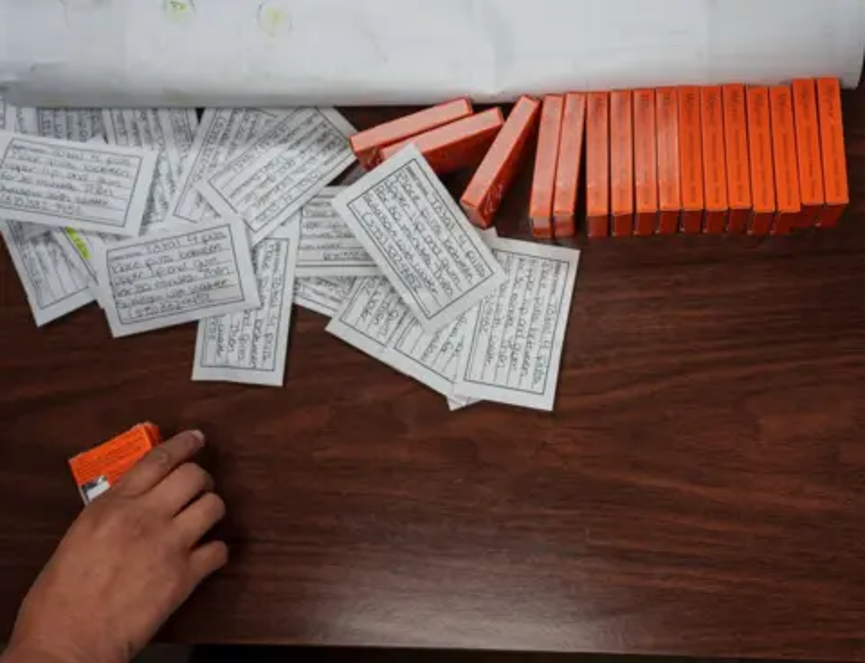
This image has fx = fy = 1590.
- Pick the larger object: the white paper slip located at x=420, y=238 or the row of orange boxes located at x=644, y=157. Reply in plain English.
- It's the row of orange boxes.
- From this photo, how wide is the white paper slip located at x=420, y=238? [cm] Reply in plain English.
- roughly 6.9 centimeters
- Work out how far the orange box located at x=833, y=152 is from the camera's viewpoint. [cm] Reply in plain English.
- Somewhere near 107.7 centimeters.
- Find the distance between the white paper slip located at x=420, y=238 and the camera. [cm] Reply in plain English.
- 112.1 centimeters from the camera.
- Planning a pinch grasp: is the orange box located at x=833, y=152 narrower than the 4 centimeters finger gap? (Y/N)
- Y
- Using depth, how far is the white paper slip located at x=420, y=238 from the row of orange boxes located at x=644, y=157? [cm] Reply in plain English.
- The distance is about 16.6 centimeters.
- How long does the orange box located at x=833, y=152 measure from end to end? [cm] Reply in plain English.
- About 10.0 centimeters.
